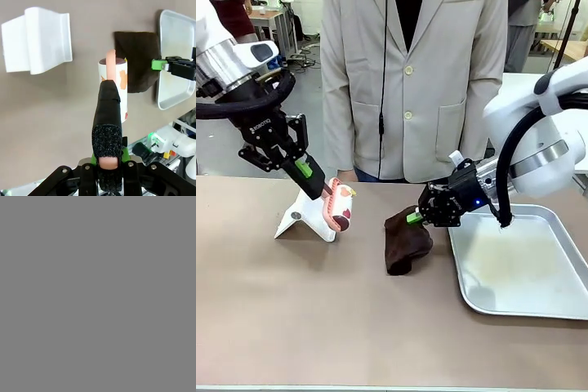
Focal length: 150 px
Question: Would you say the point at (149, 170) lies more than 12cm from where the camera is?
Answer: no

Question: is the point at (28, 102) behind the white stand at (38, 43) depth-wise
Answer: yes

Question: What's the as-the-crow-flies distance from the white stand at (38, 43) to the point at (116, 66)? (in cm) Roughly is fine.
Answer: 13cm

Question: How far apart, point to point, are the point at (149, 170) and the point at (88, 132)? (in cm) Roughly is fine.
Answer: 34cm

